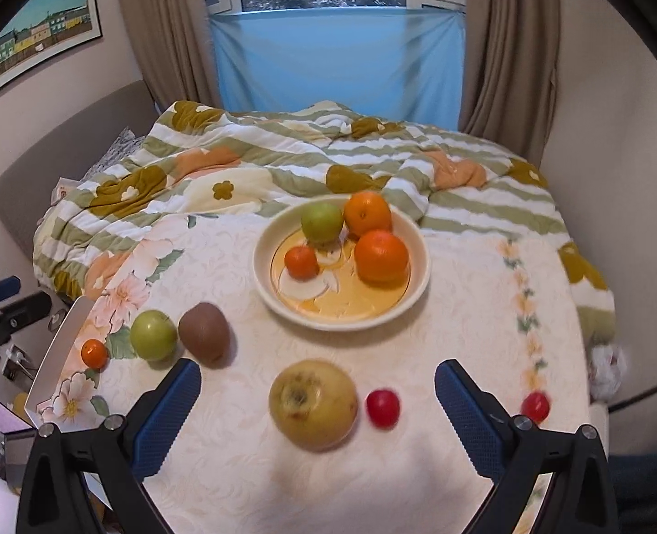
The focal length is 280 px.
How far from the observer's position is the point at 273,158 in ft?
2.893

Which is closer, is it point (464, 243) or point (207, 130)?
point (464, 243)

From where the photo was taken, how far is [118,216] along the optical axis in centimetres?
76.5

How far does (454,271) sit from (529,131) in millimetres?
1282

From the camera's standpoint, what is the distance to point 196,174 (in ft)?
2.678

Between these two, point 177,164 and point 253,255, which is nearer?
point 253,255

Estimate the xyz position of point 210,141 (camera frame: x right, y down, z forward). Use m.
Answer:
(-0.414, -0.458, 0.867)

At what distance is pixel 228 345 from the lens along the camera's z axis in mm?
254

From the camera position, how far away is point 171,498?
0.517 ft

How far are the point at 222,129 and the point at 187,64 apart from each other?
709 mm

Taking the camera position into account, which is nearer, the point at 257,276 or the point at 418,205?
the point at 257,276

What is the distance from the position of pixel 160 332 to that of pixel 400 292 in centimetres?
25.6

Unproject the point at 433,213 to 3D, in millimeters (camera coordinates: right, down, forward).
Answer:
(279, -144, 704)

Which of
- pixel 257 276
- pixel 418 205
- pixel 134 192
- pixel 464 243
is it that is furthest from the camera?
pixel 134 192

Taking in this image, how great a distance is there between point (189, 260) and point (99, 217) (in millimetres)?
731

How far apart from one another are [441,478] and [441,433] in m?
0.044

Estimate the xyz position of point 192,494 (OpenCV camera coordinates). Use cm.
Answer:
(-12.0, 20.1, 16.4)

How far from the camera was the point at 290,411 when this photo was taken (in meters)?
0.176

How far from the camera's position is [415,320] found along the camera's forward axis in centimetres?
28.2

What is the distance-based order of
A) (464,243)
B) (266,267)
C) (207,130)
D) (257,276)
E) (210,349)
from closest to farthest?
1. (210,349)
2. (257,276)
3. (266,267)
4. (464,243)
5. (207,130)

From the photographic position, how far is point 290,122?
98.6 centimetres

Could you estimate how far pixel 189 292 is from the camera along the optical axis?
318mm

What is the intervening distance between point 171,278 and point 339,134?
2.985ft
